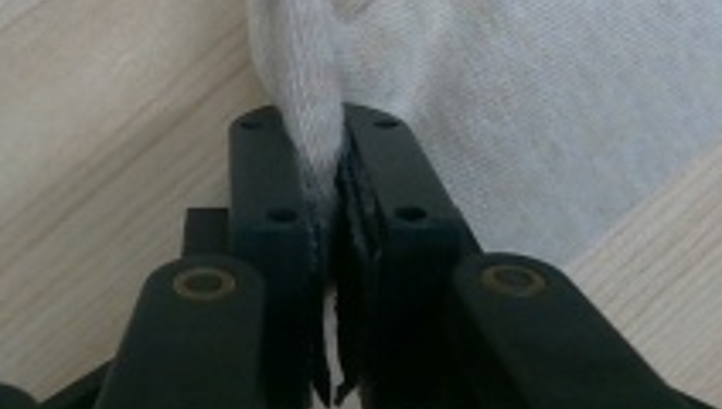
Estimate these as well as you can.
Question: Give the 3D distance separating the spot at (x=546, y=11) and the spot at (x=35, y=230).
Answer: roughly 7.7 cm

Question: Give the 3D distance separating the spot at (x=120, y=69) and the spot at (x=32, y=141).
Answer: roughly 1.6 cm

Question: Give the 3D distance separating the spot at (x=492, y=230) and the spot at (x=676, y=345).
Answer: roughly 5.1 cm

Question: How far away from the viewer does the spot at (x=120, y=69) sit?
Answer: roughly 10.2 cm

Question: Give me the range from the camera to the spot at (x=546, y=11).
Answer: roughly 10.3 cm

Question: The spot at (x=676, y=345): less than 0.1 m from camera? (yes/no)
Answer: no

